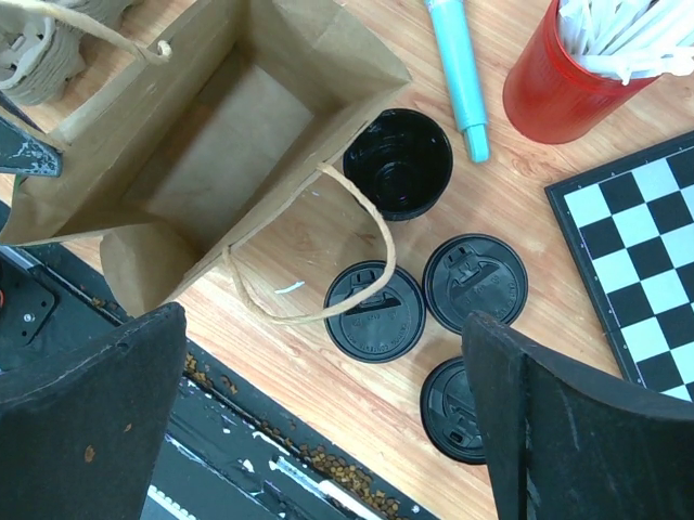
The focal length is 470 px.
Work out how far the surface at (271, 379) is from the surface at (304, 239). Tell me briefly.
approx 157 mm
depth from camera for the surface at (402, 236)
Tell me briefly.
Looks like 505 mm.
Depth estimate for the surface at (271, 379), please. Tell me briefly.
The depth is 507 mm.
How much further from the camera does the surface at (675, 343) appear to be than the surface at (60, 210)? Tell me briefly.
Just about 187 mm.
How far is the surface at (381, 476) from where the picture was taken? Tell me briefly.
Looks like 494 mm.
